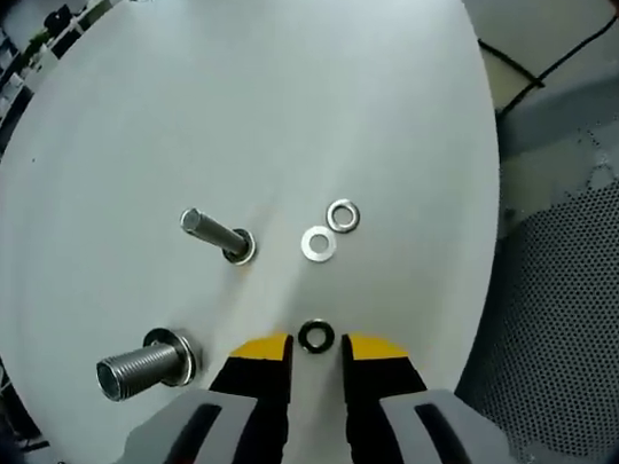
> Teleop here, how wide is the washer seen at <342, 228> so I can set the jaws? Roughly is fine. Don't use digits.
two centimetres
